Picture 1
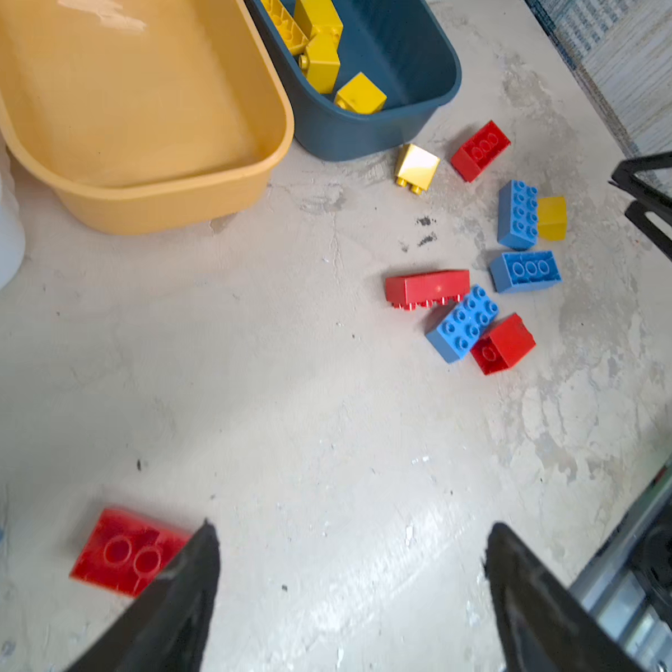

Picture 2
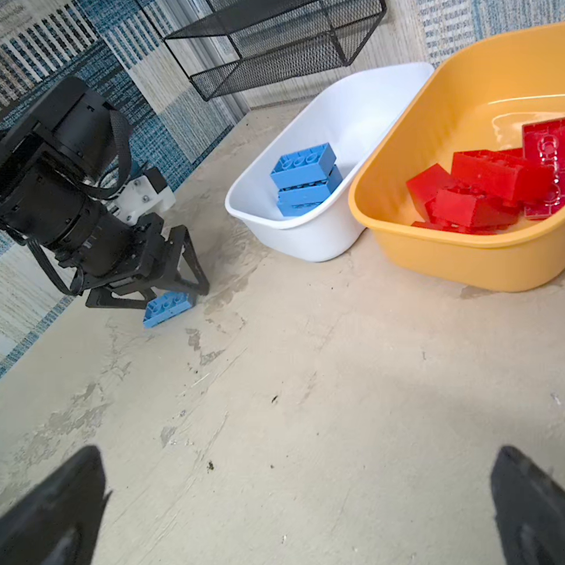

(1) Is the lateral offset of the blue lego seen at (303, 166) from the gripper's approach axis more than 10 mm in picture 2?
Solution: yes
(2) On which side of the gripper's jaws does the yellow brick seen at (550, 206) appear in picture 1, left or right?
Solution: right
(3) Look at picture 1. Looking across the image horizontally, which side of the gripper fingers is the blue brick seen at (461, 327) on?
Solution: right
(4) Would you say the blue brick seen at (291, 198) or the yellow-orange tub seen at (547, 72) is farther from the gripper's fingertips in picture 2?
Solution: the yellow-orange tub
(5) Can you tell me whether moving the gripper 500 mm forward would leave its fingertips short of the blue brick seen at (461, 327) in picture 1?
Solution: no
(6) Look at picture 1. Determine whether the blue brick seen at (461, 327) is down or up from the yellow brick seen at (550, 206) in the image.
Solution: down
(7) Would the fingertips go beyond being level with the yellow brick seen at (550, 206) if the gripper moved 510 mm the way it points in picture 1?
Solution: yes
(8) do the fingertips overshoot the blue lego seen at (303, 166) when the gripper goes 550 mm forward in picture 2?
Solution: yes
